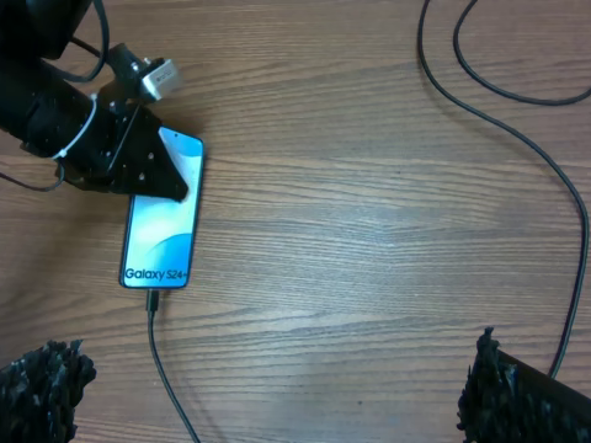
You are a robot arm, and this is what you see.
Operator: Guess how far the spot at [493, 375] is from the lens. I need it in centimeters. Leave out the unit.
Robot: 8.7
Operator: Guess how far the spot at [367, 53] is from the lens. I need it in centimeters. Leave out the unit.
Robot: 46.1
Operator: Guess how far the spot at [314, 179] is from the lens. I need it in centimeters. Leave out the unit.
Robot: 43.2
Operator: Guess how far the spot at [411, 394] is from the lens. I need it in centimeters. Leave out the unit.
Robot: 37.7
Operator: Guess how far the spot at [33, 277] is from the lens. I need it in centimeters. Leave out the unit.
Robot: 43.1
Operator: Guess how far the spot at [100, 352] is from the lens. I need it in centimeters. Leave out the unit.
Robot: 40.6
